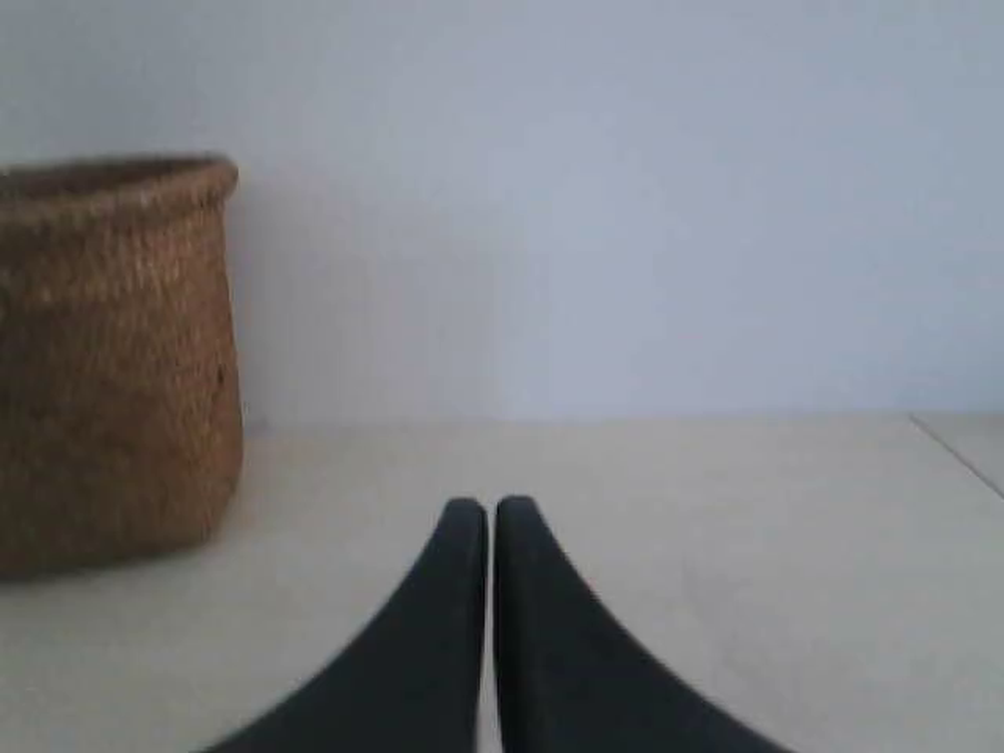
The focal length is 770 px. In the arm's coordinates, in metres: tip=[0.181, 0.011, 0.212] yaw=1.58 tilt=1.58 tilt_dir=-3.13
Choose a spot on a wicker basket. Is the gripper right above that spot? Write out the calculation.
Wicker basket: pixel (110, 361)
Spot straight below the gripper: below the image
Error right in the image: about -0.236 m
Error up in the image: about 0.336 m
Image right, in the arm's axes = (cos(yaw), sin(yaw)) = (cos(1.58), sin(1.58)) = (-0.009, 1.000)
Image up, in the arm's axes = (-sin(yaw), cos(yaw)) = (-1.000, -0.009)
Move = error right * image right + error up * image up = -0.236 * (-0.009, 1.000) + 0.336 * (-1.000, -0.009) = (-0.334, -0.239) m
Goal = tip + move = (0.181, 0.011) + (-0.334, -0.239) = (-0.153, -0.228) m
Length of the move = sqrt((-0.334)^2 + (-0.239)^2) = 0.411 m
Lined up (within 0.02 m)? 0.411 >= 0.02, so no
